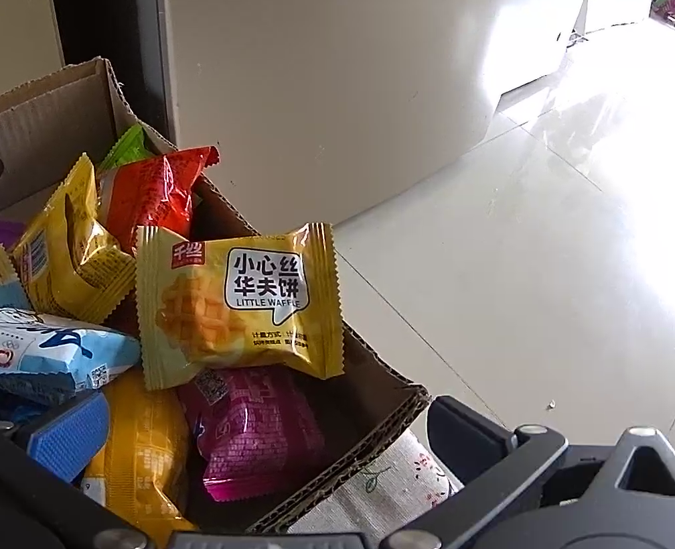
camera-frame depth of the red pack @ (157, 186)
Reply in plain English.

0.220 metres from the camera.

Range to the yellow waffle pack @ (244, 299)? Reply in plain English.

Its depth is about 0.197 metres.

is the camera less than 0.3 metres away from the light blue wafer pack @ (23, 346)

yes

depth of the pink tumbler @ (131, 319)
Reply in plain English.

I can't see the pink tumbler here.

